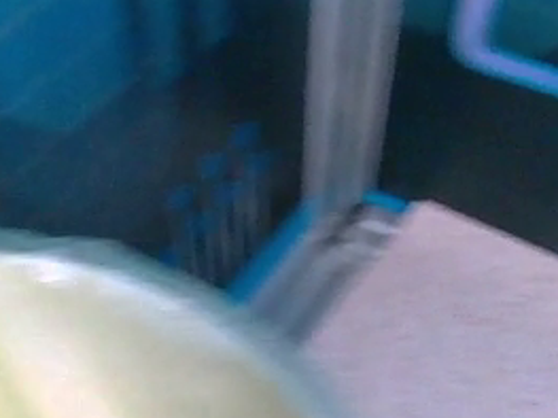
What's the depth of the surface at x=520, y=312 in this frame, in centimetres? Roughly 62.5 cm.
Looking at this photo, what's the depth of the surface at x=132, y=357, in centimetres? Roughly 26.5 cm.
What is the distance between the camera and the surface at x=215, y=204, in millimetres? Roughly 573 mm.
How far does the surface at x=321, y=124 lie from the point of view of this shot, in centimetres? Roughly 66.5 cm.
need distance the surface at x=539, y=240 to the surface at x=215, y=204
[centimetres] Roughly 26.9 cm.
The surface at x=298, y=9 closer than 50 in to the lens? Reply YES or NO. YES.
